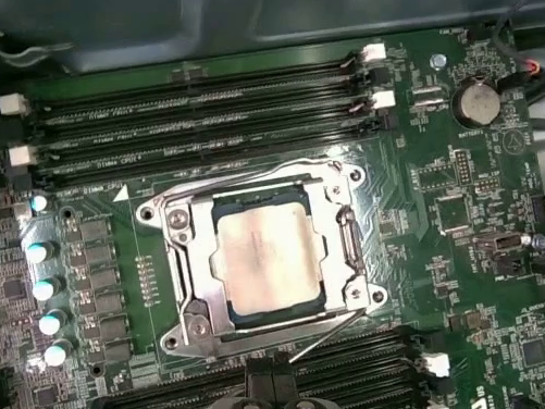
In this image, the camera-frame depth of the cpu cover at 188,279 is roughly 17.8 cm.
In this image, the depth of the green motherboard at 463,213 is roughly 21.1 cm.
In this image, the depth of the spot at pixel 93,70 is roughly 17.8 cm.
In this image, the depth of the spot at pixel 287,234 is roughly 18.4 cm.
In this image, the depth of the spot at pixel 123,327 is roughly 16.9 cm.
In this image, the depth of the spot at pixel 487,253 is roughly 21.3 cm.
